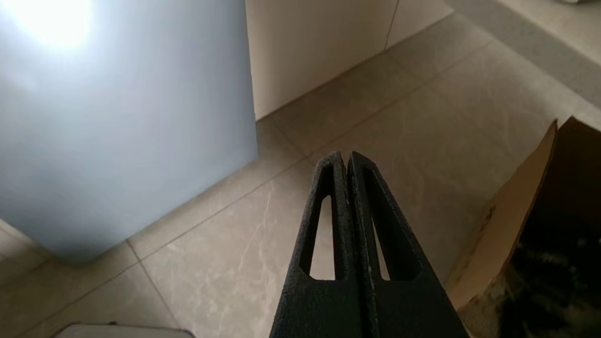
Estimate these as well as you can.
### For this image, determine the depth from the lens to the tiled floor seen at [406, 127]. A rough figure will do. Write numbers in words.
One hundred thirty-eight centimetres.

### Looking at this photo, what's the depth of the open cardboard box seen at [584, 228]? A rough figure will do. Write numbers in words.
One hundred eleven centimetres.

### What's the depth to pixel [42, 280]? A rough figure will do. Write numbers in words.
One hundred eight centimetres.

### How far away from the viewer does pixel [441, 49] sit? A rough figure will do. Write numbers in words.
One hundred fifty-nine centimetres.

